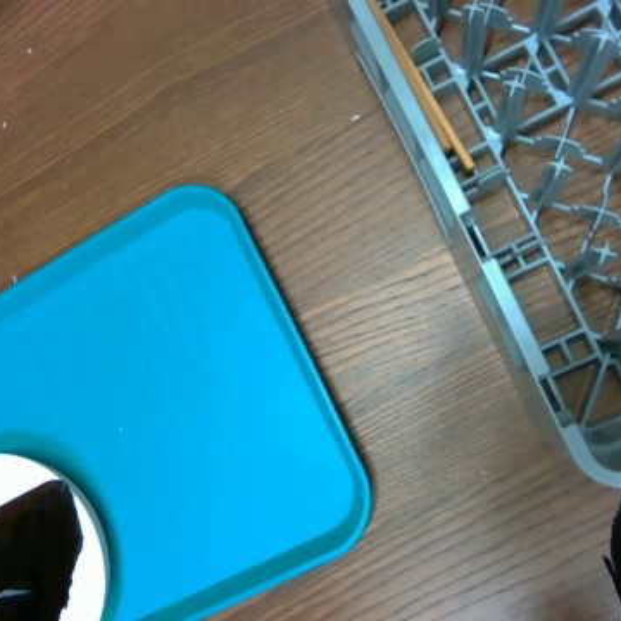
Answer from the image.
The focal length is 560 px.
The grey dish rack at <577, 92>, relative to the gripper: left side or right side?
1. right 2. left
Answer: 1.
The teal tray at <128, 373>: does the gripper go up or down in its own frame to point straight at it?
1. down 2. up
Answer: 1.
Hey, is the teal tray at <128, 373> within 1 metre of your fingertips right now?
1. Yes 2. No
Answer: 1.
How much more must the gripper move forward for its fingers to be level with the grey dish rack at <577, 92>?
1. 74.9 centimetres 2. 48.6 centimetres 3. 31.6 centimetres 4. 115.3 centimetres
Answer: 3.
